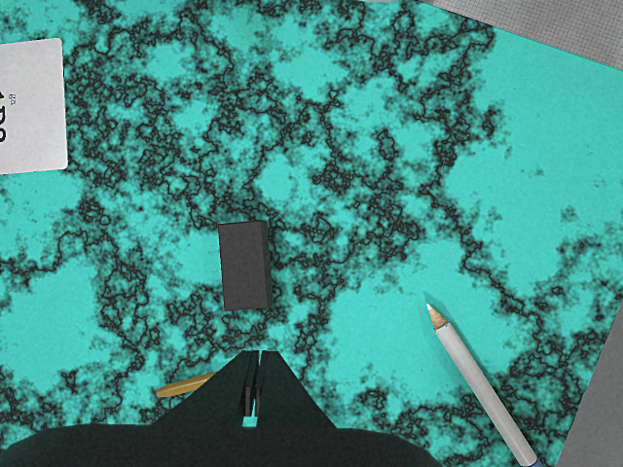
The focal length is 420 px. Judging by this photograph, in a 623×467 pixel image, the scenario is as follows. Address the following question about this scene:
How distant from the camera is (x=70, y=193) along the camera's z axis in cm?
26.9

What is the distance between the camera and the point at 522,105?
0.248 metres

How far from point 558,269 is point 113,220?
0.271m

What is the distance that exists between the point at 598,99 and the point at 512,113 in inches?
1.92

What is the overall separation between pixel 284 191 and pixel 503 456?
0.660ft

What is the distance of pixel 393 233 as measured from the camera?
0.825 ft

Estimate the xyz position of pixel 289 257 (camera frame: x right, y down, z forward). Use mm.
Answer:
(-13, 15, 256)

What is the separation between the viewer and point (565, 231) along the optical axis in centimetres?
24.4

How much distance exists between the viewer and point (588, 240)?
0.242m

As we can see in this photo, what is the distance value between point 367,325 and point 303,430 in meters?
0.193

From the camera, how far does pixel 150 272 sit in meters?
0.263

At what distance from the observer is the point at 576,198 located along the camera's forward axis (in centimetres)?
24.4

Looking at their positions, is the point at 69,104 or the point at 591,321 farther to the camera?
the point at 69,104

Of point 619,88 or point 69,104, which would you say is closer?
point 619,88

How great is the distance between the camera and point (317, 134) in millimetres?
257

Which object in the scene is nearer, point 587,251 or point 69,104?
point 587,251

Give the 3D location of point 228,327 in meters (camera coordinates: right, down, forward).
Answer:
(-0.051, 0.058, 0.258)
